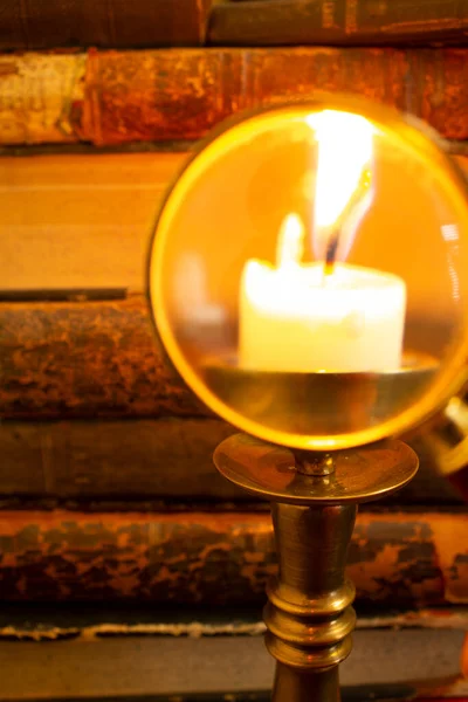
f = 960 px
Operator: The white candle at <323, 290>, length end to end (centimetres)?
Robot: About 4.8 centimetres, I think.
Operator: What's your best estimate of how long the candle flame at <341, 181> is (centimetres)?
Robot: About 3.0 centimetres.
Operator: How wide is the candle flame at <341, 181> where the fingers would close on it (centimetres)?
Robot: That'd be about 1.1 centimetres.
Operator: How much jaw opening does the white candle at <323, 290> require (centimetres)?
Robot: Maybe 3.0 centimetres.
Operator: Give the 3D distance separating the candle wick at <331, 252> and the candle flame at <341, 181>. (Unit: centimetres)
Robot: About 1.4 centimetres, straight-line.
